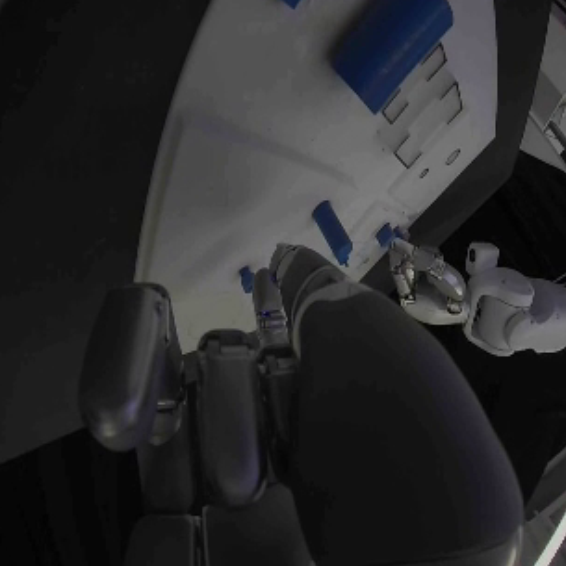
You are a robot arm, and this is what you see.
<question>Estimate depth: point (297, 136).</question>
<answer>About 142 millimeters.</answer>
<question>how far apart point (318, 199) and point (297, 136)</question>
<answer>About 48 millimeters.</answer>
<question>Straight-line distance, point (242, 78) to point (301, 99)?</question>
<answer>About 37 millimeters.</answer>
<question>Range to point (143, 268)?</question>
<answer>About 143 millimeters.</answer>
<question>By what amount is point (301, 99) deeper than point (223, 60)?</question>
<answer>About 33 millimeters.</answer>
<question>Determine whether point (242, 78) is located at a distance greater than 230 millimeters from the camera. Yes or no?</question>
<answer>No.</answer>
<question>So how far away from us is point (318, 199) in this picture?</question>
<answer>About 182 millimeters.</answer>
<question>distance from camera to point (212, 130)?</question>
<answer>About 107 millimeters.</answer>
